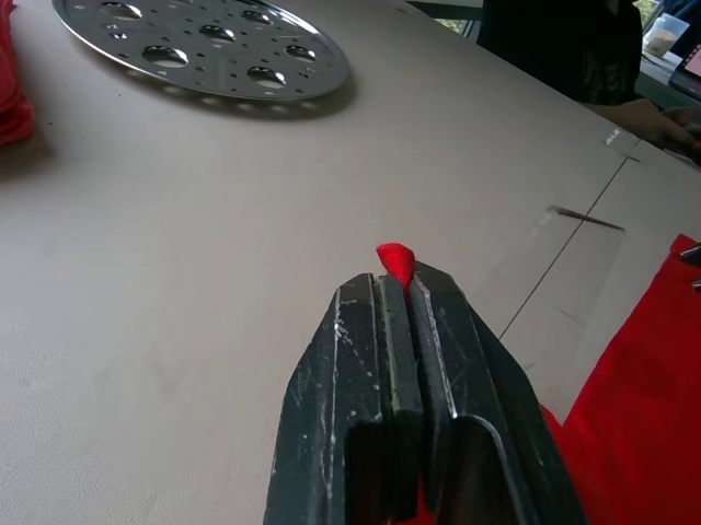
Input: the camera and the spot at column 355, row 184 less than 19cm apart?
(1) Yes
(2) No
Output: 2
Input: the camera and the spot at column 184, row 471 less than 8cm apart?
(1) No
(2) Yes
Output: 1
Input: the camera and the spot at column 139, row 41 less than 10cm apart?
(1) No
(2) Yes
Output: 1
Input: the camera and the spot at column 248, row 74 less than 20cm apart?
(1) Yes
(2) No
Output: 2
